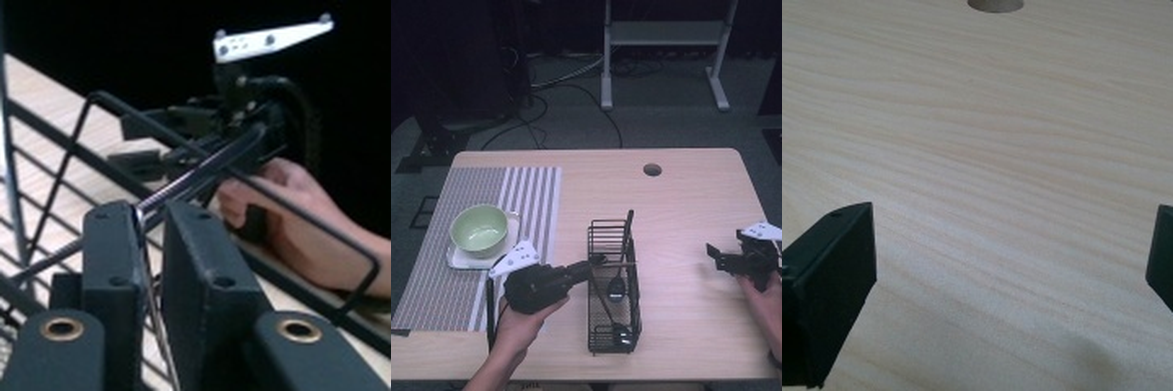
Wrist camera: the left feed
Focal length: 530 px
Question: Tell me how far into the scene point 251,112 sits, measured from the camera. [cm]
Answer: Somewhere near 39 cm.

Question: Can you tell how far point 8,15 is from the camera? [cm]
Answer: 153 cm.

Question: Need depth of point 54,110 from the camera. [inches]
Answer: I'd estimate 21 in.

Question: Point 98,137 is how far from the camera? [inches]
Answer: Looks like 21 in.

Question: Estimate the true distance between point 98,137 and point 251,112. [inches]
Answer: Around 7 in.

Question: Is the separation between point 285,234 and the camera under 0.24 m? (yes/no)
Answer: no

